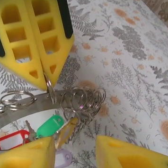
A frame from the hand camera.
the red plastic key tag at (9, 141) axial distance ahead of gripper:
115 millimetres.
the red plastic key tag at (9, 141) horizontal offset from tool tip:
85 millimetres to the left.
